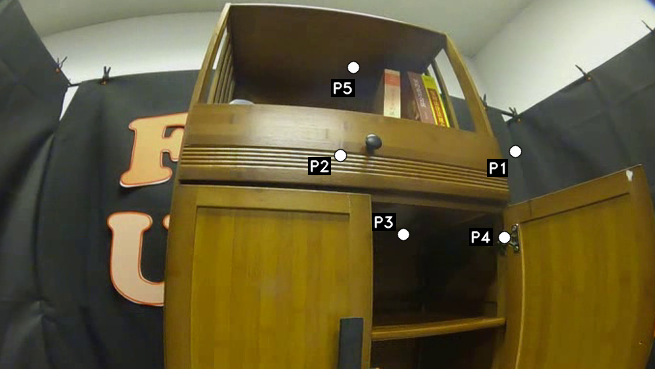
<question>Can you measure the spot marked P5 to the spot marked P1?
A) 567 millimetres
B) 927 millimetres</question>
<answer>B)</answer>
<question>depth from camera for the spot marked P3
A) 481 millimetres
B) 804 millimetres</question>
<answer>B)</answer>
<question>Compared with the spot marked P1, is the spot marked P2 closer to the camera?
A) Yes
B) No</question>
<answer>A)</answer>
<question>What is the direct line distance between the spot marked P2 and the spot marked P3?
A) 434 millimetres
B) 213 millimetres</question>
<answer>A)</answer>
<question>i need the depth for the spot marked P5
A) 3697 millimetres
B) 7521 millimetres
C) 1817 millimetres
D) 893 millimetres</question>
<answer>D)</answer>
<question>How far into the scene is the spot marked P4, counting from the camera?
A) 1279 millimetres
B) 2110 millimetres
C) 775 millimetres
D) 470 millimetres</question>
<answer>D)</answer>
